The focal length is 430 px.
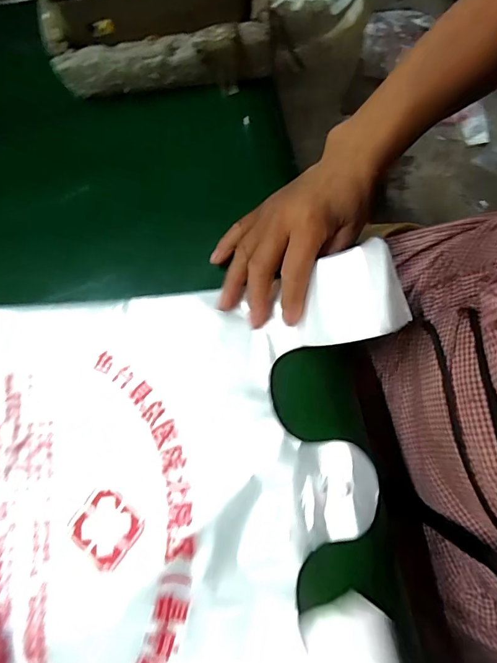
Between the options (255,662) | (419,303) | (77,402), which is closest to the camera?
(255,662)

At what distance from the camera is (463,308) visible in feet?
1.12

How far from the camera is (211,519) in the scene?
0.30 metres

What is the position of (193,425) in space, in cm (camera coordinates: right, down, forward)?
(-3.8, 6.3, 32.0)

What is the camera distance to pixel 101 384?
33.0 cm

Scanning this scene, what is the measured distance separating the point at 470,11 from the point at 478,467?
1.105 ft

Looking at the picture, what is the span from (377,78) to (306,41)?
0.61 meters

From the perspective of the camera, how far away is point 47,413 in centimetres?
32.8

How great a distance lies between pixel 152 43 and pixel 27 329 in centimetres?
25.9

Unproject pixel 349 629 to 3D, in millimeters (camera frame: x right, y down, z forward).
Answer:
(52, 145, 234)

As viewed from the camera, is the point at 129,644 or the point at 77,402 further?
the point at 77,402

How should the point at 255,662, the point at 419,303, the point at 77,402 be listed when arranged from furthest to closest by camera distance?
the point at 419,303 → the point at 77,402 → the point at 255,662

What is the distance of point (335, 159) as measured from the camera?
301mm

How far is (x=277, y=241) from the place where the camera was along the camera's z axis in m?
0.29

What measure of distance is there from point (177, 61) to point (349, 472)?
0.36m

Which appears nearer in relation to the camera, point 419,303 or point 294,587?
point 294,587

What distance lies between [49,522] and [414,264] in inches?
14.93

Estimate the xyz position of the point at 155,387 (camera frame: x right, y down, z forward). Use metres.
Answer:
(-0.066, 0.037, 0.325)

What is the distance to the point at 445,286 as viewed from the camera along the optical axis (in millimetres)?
373

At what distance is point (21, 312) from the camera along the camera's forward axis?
0.33 m

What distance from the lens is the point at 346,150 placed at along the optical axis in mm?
303

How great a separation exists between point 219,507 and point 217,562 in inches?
1.23

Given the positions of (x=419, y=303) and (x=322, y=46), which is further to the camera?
(x=322, y=46)
